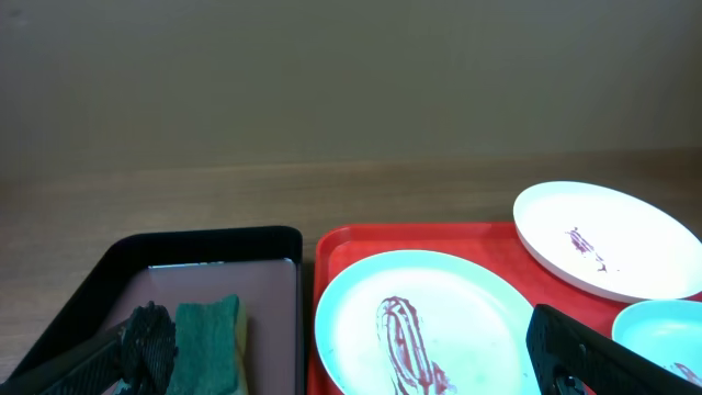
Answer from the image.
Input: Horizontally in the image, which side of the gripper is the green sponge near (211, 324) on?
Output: Left
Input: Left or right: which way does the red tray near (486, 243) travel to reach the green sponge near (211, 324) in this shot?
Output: Left
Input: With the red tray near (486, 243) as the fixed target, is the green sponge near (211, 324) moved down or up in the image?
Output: Up
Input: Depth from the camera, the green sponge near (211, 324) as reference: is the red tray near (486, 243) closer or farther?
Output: Farther
